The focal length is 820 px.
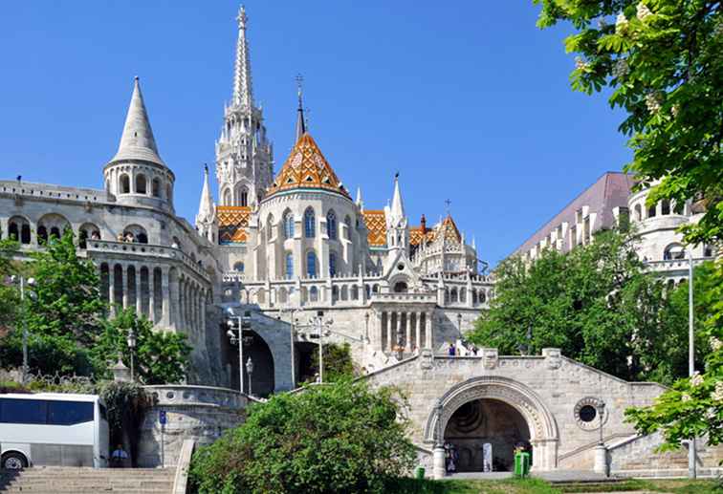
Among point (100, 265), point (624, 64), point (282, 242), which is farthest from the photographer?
point (282, 242)

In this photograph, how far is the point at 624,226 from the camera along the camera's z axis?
43.9 m

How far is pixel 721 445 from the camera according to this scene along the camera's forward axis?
100ft

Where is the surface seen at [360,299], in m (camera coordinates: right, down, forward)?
(-0.10, 3.76, 58.78)

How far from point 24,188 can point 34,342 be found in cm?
1901

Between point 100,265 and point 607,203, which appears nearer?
point 100,265

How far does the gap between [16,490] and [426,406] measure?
636 inches

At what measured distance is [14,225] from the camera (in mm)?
49250

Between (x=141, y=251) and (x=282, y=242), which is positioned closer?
(x=141, y=251)

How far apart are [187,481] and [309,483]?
3.74 meters

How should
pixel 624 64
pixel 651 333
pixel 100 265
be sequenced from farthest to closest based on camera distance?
pixel 100 265
pixel 651 333
pixel 624 64

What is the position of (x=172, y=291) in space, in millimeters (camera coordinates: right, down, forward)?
(-10905, 2595, 47531)

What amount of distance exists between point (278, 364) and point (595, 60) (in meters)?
46.3

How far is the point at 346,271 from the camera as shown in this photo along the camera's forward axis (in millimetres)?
72500

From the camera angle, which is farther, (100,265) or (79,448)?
(100,265)

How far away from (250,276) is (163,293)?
90.3 feet

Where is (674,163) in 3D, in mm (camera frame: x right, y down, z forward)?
(3813, -1013, 10023)

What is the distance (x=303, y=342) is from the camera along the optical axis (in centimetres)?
5566

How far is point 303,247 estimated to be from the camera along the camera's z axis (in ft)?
236

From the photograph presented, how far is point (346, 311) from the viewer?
57750 millimetres

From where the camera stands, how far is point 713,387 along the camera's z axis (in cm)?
1069

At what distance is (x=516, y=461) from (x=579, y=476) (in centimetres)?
254

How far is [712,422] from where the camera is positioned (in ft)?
36.1
